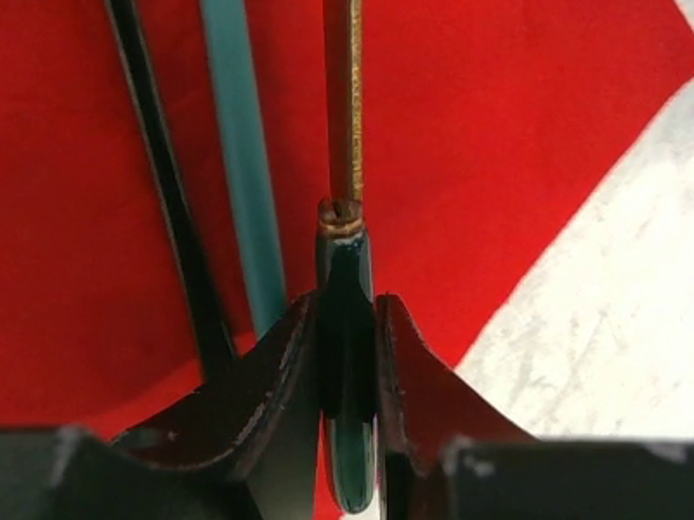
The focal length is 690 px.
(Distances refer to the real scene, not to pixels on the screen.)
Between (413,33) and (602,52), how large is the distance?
0.058 meters

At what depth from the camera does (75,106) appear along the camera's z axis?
0.111 meters

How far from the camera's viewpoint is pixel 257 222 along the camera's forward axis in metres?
0.133

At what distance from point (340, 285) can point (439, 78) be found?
0.173 ft

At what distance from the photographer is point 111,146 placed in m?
0.117

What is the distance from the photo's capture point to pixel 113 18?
0.344 ft

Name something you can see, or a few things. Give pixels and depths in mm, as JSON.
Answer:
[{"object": "napkin", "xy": [521, 13], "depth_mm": 147}, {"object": "blade", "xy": [342, 13], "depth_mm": 101}, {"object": "spoon handle", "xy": [226, 30], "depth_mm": 114}, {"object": "fork handle", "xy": [130, 30], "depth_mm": 107}]

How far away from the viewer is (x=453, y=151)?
157 millimetres

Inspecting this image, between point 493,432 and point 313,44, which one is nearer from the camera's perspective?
point 493,432

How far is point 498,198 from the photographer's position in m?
0.173

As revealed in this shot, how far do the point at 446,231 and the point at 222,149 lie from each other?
2.60 inches

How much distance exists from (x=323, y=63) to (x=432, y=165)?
0.040m

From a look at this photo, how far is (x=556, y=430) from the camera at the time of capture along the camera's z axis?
0.259m

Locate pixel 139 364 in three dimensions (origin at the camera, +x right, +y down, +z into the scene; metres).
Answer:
(-0.043, 0.021, 0.143)

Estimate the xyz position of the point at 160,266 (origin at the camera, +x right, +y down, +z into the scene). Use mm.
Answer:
(-36, 1, 134)

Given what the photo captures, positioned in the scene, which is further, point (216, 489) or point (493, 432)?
point (493, 432)

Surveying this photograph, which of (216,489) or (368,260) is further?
(368,260)

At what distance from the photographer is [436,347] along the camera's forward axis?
19.1cm
